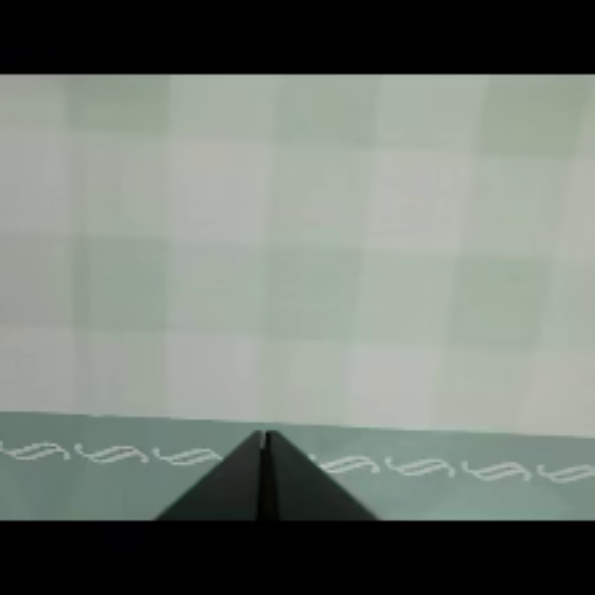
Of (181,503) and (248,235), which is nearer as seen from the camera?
(181,503)

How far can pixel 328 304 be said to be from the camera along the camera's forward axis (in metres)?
0.27

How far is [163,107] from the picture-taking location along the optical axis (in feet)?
0.79

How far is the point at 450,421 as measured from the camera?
28.5cm

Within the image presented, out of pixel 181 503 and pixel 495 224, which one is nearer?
pixel 181 503

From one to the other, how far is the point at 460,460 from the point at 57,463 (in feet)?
0.63

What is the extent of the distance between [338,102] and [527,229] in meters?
0.10

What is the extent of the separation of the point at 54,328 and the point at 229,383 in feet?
0.27

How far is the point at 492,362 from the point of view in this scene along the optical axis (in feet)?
0.91

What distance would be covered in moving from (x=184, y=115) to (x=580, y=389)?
214 millimetres

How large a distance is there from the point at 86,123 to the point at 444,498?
235mm

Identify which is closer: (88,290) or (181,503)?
(181,503)

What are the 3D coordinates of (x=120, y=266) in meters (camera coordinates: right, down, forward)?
(-0.059, -0.027, 0.259)

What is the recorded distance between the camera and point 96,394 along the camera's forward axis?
0.28 metres

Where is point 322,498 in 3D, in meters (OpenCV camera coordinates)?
(0.015, 0.039, 0.141)

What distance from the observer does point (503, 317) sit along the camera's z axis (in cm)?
27.0

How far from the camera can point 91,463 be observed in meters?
0.29

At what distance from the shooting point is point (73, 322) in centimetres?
26.6

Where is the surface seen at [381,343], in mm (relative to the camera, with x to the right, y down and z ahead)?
(55, 6, 273)

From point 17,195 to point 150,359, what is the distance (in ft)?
0.29

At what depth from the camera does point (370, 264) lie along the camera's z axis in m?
0.26
